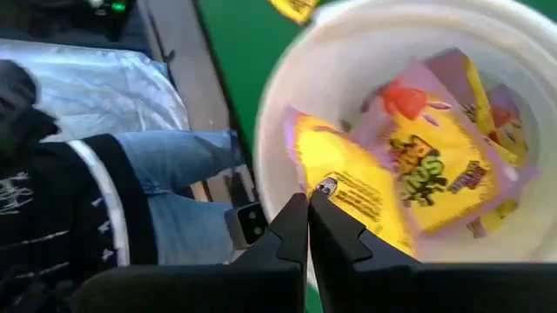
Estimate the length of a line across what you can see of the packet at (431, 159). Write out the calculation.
Real size ≈ 7.7 cm
Edge pixels: (382, 101), (478, 215)
Size in the image = √((478 - 382)² + (215 - 101)²) = 149 px
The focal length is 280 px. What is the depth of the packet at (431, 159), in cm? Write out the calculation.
Distance from the camera = focal length · real size / size in the image = 280 · 7.7 / 149 = 14.5 cm
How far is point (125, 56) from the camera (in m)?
1.972
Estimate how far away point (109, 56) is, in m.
1.915
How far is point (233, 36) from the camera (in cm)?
33.5
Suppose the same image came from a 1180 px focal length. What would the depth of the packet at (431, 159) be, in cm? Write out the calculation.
Distance from the camera = focal length · real size / size in the image = 1180 · 7.7 / 149 = 61.0 cm
